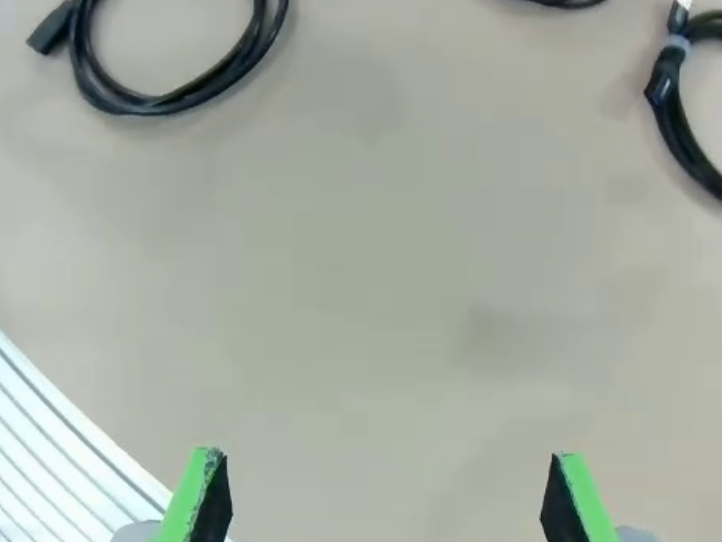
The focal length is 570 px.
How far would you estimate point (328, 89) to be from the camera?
0.36 metres

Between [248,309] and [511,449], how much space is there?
0.19 meters

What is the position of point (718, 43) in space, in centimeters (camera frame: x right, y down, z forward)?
(26.6, -17.5, 34.6)

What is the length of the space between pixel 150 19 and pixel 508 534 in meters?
0.43

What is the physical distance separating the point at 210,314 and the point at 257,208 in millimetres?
73

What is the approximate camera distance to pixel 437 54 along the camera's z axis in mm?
354

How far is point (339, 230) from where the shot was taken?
35.2 cm

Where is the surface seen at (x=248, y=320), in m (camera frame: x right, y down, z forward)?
(-0.071, 0.031, 0.353)

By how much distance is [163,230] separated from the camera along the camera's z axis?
358 millimetres

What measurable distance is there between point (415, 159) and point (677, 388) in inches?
9.10

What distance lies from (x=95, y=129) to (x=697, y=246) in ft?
1.39

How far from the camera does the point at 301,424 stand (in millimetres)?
348

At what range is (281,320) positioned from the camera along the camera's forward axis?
0.35m

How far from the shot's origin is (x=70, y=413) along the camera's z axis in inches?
19.90

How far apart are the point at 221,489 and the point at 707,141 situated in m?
0.38

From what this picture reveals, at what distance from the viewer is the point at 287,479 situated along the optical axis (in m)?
0.35

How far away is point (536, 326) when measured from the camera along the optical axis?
0.34 m

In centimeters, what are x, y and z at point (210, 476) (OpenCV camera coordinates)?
(-3.4, 4.6, 12.0)
